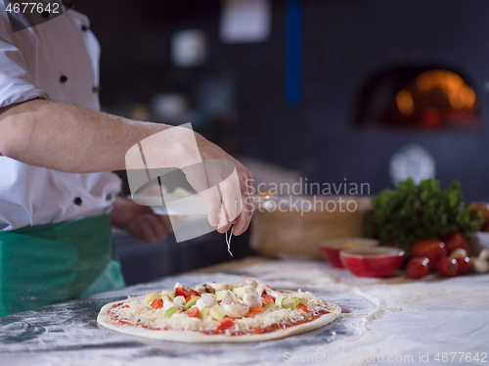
The longest visible dimension of the raw pizza with toppings seen at <218, 313> is 0.3 m.
The object referred to as the red bowl seen at <373, 260> is roughly 0.1 m long.
